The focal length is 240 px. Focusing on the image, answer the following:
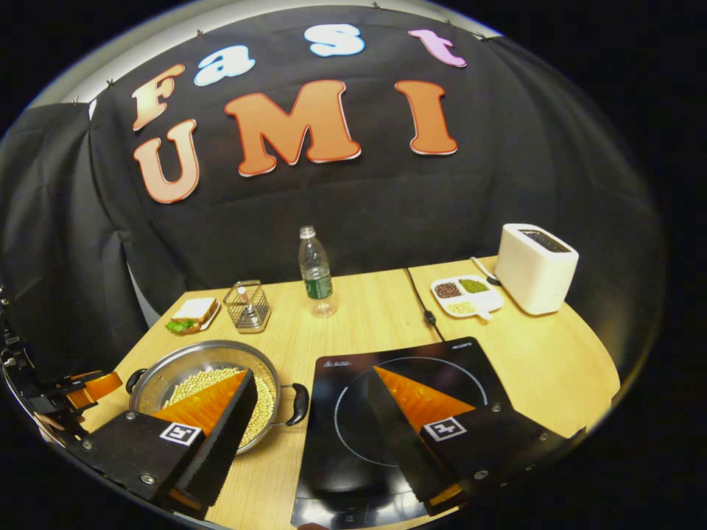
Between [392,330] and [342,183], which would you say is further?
[342,183]

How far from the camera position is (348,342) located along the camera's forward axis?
452 mm

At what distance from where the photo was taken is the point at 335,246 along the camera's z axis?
2.437 feet

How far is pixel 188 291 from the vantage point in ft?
2.436

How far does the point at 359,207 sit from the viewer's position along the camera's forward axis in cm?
69.1

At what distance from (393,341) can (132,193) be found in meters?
1.000

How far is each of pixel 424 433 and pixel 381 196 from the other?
2.247ft

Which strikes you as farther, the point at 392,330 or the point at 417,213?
the point at 417,213

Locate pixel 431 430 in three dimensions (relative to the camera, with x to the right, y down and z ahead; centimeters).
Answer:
(3.6, 7.4, 7.0)

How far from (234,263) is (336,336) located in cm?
47.4

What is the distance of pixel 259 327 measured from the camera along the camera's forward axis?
0.493 m

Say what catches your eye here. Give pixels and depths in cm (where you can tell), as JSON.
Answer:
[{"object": "wire basket", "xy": [247, 305]}, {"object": "white toaster", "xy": [536, 266]}, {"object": "water bottle", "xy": [315, 272]}, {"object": "cooktop", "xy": [343, 419], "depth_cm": 23.8}, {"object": "plate", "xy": [208, 321], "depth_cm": 51.6}, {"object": "pot", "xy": [181, 364], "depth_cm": 29.3}]

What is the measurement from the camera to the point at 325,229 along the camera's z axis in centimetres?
71.5

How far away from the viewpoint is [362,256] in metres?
0.765

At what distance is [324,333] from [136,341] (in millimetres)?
795

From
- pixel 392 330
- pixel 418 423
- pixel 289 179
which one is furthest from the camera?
pixel 289 179

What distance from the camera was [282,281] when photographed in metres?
0.776

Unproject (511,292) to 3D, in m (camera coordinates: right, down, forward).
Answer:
(0.388, 0.070, 0.477)
